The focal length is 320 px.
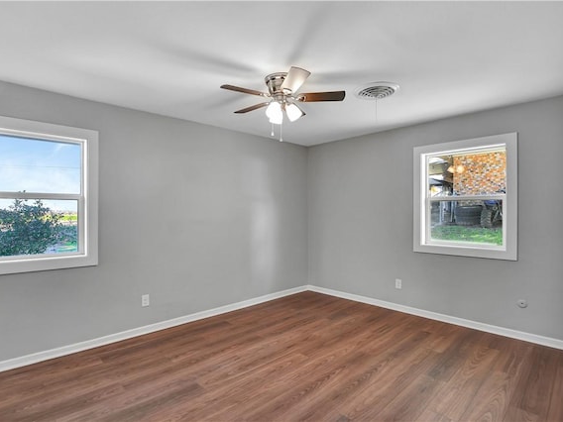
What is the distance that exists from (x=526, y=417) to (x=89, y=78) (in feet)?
13.4

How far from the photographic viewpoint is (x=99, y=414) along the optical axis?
2045 mm

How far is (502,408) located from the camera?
2218 millimetres

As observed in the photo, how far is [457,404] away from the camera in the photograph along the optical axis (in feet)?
7.40

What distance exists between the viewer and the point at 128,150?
3.33 metres

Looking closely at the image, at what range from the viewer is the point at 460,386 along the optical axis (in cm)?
248

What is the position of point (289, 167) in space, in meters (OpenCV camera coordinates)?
(0.13, -0.70, 5.14)

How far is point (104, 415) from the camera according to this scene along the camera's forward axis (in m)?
2.04

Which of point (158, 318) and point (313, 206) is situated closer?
point (158, 318)

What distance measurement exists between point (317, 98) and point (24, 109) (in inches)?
101

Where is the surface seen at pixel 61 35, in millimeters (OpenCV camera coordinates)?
(-1398, -1119, 1948)

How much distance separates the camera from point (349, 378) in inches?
101

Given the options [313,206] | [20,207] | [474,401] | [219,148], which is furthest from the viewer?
[313,206]

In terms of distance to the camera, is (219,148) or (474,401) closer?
(474,401)

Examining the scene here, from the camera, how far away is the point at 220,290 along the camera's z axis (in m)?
4.16

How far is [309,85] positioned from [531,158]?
7.89 feet

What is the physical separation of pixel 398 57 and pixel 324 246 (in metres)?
3.33

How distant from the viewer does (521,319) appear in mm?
3373

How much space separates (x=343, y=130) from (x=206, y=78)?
229 centimetres

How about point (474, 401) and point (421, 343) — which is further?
point (421, 343)

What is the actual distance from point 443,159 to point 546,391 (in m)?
2.54

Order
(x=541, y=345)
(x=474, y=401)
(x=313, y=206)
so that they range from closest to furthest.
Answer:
(x=474, y=401) < (x=541, y=345) < (x=313, y=206)

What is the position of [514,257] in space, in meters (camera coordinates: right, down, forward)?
(2.42, 0.48, 3.39)
